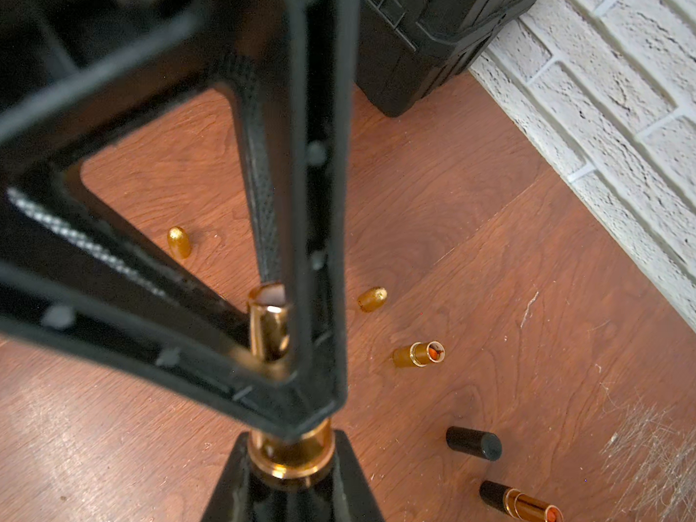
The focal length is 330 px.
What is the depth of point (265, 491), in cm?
7.1
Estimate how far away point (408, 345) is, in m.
0.335
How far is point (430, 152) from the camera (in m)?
0.419
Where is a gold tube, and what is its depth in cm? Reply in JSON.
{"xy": [425, 352], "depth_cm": 28.0}
